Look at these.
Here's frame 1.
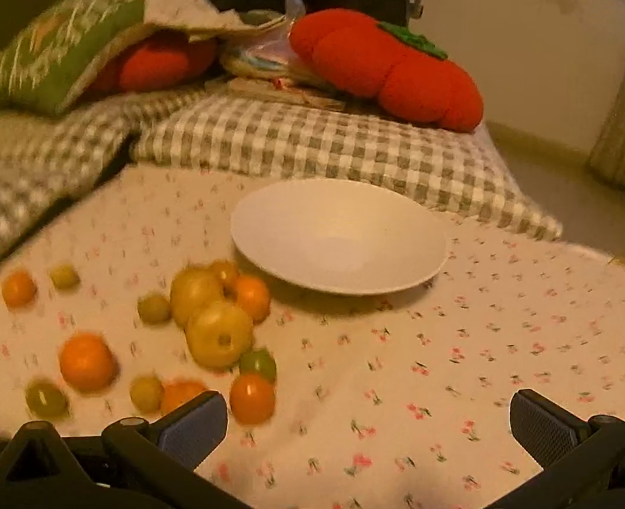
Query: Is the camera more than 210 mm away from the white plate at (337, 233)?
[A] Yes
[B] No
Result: A
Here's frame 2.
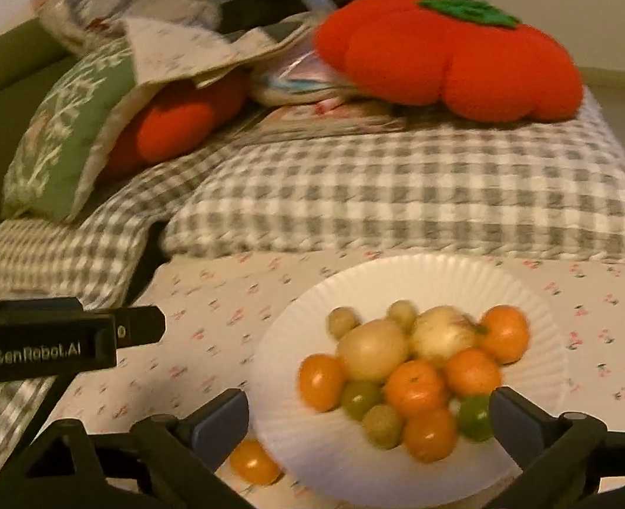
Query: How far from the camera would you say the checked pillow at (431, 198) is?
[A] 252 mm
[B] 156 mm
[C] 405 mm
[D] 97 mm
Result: C
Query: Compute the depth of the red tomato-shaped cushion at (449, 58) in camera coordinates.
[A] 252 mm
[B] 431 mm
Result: B
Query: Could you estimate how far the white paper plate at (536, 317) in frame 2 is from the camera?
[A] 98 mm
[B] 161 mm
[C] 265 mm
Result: C
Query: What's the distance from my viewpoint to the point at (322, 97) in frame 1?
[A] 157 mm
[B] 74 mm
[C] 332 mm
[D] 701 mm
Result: D
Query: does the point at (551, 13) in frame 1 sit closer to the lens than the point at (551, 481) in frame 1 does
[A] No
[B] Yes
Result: A
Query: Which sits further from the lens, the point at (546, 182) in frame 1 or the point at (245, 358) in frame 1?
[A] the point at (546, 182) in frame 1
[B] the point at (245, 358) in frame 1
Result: A
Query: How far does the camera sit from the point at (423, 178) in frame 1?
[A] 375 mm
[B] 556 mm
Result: B
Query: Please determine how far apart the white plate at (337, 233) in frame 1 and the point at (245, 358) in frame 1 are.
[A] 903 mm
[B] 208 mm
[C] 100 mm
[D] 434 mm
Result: B
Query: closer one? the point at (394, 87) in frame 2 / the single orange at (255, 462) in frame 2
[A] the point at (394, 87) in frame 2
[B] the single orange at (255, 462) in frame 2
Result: B
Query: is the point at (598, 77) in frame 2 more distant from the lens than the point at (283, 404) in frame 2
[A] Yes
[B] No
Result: A
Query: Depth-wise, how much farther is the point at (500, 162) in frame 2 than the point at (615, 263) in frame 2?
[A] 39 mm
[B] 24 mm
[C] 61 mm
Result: C
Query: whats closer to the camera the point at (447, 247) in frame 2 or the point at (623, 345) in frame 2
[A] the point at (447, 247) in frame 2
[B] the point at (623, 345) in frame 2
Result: B
